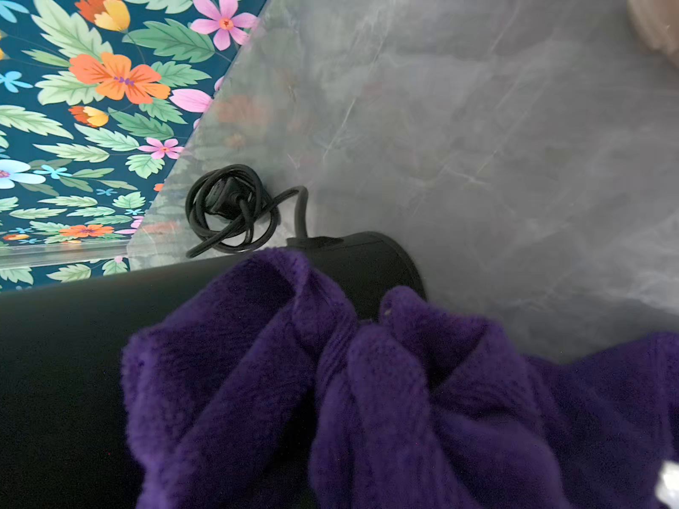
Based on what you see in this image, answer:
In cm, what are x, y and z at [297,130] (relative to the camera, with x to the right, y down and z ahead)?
(-3.6, -10.3, 25.6)

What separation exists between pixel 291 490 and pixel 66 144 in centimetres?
54.2

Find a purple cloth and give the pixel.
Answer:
(344,397)

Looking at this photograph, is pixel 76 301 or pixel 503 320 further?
pixel 503 320

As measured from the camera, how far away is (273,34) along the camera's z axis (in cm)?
27.0

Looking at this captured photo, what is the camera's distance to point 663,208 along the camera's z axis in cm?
9.6

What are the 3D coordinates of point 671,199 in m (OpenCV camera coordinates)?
(0.125, -0.019, 0.095)

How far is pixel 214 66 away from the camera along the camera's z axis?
34.7 centimetres

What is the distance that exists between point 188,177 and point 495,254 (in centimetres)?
46.1

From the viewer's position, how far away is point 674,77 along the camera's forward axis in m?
0.091

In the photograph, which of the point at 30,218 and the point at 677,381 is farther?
the point at 30,218

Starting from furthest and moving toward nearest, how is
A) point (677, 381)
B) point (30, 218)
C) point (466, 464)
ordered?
1. point (30, 218)
2. point (677, 381)
3. point (466, 464)

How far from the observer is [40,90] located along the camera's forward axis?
0.341 metres

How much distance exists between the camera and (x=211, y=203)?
0.934ft

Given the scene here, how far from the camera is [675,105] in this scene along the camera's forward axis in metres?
0.091

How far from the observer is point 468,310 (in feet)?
0.512

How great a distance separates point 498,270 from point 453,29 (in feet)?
0.410

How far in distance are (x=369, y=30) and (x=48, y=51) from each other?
0.323 metres
